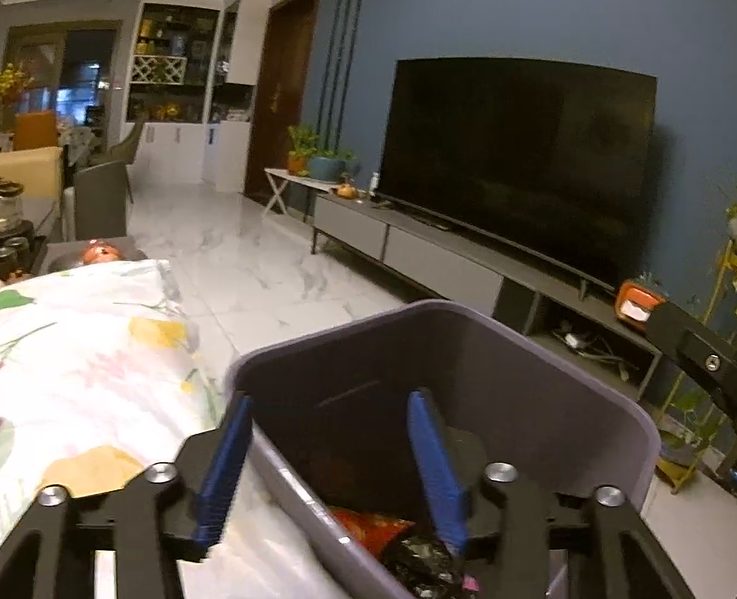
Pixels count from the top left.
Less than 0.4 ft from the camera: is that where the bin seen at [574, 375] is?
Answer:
no
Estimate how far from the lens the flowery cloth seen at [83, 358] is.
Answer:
0.7 ft
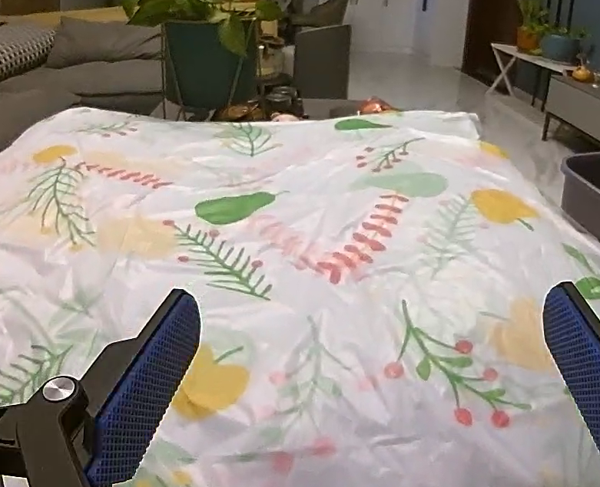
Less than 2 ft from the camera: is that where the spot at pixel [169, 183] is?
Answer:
yes
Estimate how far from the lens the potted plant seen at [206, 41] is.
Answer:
2.3 ft
